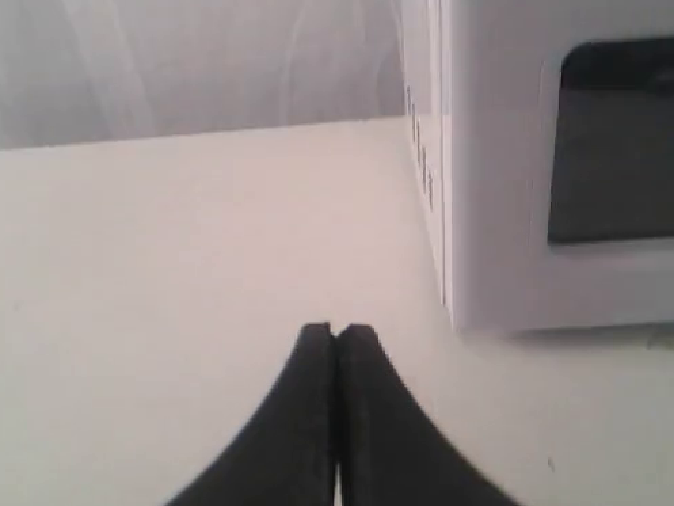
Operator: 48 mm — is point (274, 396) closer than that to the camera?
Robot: No.
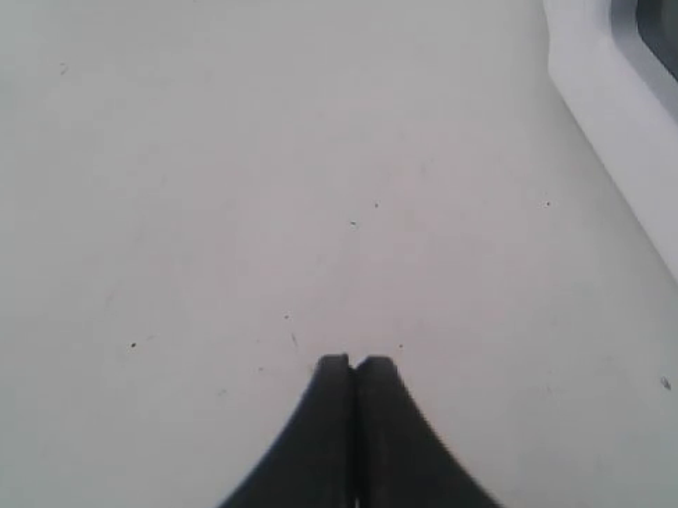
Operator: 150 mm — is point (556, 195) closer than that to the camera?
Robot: No.
